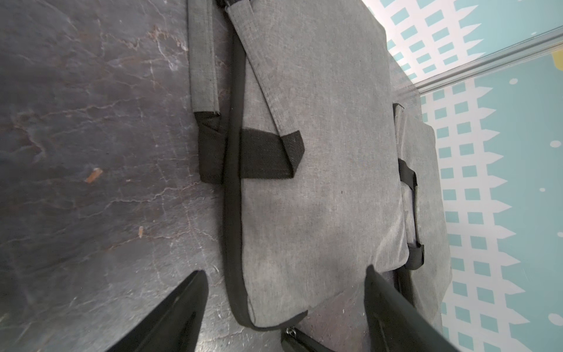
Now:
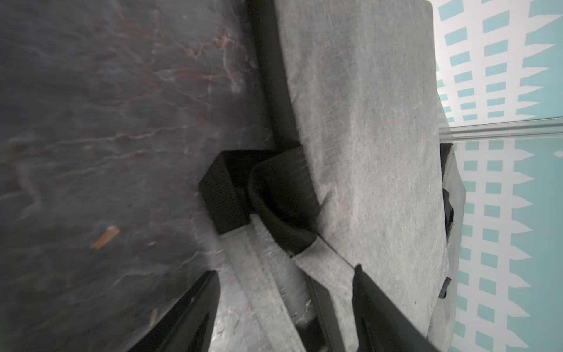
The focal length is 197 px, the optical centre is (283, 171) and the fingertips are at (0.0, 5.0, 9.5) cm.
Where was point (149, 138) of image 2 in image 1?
[111, 107]
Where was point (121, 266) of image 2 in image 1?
[109, 195]
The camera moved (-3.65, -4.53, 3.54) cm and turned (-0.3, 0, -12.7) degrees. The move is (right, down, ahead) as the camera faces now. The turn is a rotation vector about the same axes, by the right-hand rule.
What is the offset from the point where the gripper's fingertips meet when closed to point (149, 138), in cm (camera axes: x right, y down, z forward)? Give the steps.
Same point in image 1: (111, 107)
Lens distortion: small
With the camera's turn undone = (111, 107) rotated by (0.3, 0, 12.7) degrees = (129, 70)
Parallax in y = 70 - 138 = -68 px
Pixels from centre = 70 - 171 = -101 px
Depth = (focal length * move down - pixels from centre * move ahead) / parallax = (197 * (-4.53) - (-101) * 3.54) / (-68) = (-892.41 - (-357.54)) / (-68) = -534.87 / (-68) = 7.9 cm
Right of the camera = (x - centre x) * depth / focal length = (149 - 283) * 7.9 / 197 = -5.4 cm
Down from the camera = (y - centre y) * depth / focal length = (138 - 171) * 7.9 / 197 = -1.3 cm
Offset = (right, down, depth) - fingertips = (-5.4, -1.3, 7.9) - (0.0, 5.0, 9.5) = (-5.4, -6.3, -1.6) cm
Is that point where the fingertips would close? no
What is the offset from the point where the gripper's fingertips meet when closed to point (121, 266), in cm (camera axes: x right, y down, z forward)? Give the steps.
Same point in image 1: (109, 195)
Lens distortion: small
With the camera's turn undone = (109, 195) rotated by (0.3, 0, 12.7) degrees = (108, 155)
Parallax in y = 155 - 266 = -111 px
Pixels from centre = 155 - 171 = -16 px
Depth = (focal length * move down - pixels from centre * move ahead) / parallax = (197 * (-4.53) - (-16) * 3.54) / (-111) = (-892.41 - (-56.64)) / (-111) = -835.77 / (-111) = 7.5 cm
Right of the camera ≈ -6.2 cm
Down from the camera ≈ 3.4 cm
Offset = (right, down, depth) - fingertips = (-6.2, 3.4, 7.5) - (0.0, 5.0, 9.5) = (-6.2, -1.6, -2.0) cm
Is that point where the fingertips would close? no
